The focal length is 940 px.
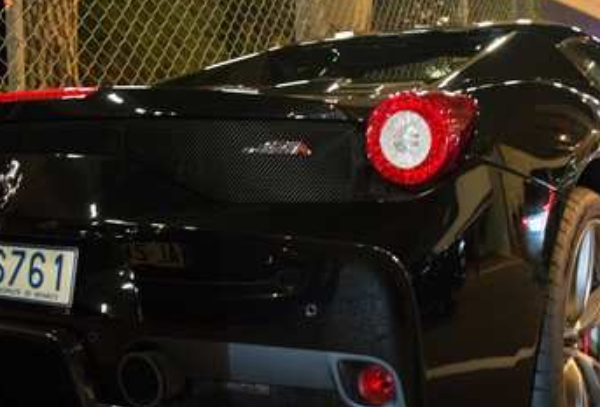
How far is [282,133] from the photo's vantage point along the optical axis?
205cm

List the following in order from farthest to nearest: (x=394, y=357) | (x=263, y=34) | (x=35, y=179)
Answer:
1. (x=263, y=34)
2. (x=35, y=179)
3. (x=394, y=357)

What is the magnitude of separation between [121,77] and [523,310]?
4.39 m

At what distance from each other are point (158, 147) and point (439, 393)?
2.75ft

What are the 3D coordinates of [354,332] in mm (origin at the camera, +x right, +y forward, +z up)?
(108, 1870, -259)

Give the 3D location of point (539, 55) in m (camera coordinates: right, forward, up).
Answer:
(0.73, 2.85, 0.45)

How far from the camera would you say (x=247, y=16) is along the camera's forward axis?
22.4ft

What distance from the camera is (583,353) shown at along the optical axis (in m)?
2.52

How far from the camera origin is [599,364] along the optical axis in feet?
8.63

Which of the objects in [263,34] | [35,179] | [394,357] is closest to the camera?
[394,357]

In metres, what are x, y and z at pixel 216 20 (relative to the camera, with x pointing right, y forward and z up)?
(-0.63, 7.10, 1.38)

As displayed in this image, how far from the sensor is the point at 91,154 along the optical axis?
2193mm

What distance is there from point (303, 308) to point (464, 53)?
1.55 m

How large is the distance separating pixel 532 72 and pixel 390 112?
84 centimetres

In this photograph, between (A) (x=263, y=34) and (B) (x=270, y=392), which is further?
(A) (x=263, y=34)

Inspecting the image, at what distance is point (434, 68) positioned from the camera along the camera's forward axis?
10.3ft

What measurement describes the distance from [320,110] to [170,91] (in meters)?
0.44

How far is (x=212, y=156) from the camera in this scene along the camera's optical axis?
210 cm

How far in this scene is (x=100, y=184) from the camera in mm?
2153

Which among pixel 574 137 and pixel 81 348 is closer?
pixel 81 348

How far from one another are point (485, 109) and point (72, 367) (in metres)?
1.11

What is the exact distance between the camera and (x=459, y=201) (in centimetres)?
196

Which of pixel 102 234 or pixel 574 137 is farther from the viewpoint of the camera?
pixel 574 137
